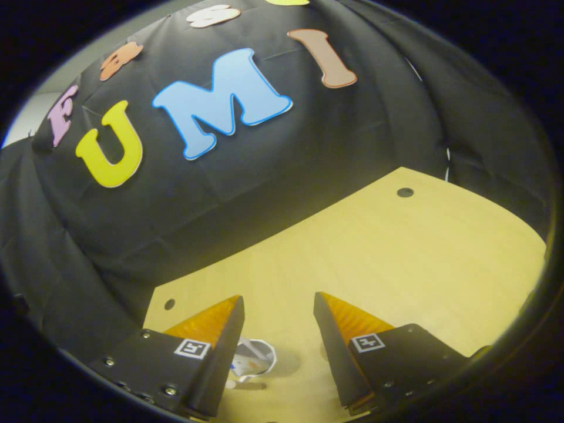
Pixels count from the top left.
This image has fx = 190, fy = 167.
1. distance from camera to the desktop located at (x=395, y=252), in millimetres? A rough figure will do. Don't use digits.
Three hundred thirty-six millimetres.
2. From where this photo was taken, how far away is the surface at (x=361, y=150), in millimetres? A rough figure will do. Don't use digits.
Five hundred sixty-six millimetres.
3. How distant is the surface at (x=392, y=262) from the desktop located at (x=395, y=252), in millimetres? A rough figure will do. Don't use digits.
Thirty-two millimetres.
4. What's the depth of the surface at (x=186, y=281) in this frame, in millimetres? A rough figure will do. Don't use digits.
Five hundred forty-six millimetres.
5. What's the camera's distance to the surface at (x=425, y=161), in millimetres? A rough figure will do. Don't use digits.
Five hundred seventy-four millimetres.
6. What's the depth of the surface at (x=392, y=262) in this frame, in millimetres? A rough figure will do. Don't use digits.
Three hundred eighteen millimetres.
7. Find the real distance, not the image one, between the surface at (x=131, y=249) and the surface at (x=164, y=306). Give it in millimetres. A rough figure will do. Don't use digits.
Two hundred fifty-nine millimetres.
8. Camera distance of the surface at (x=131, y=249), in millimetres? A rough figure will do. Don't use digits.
Five hundred four millimetres.
